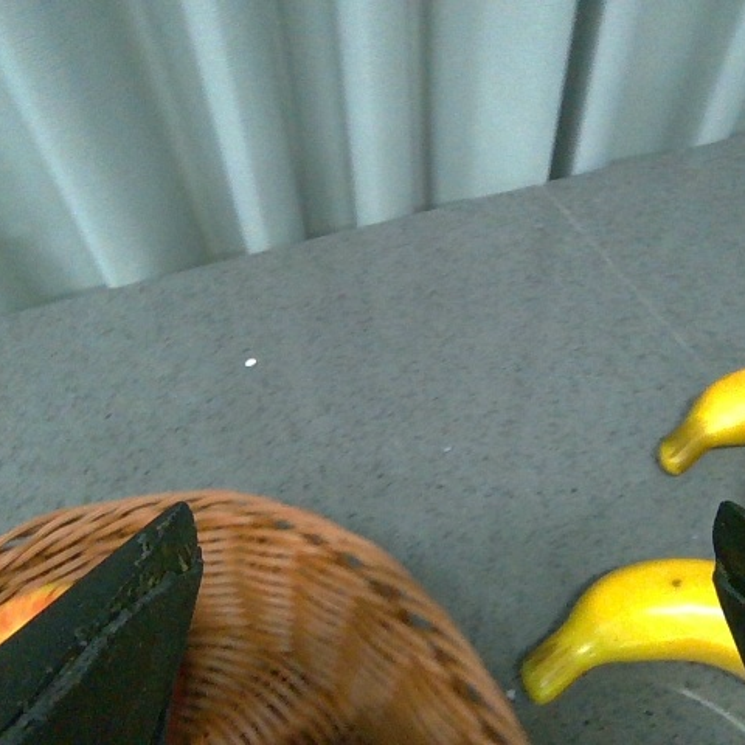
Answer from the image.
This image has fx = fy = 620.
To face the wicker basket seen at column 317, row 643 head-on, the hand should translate 0.04 m to the left and 0.13 m down.
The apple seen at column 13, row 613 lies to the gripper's left.
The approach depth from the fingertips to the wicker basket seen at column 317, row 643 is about 0.07 m.
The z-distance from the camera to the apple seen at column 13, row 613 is 0.19 m.
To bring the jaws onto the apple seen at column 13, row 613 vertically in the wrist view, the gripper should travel 0.09 m down.
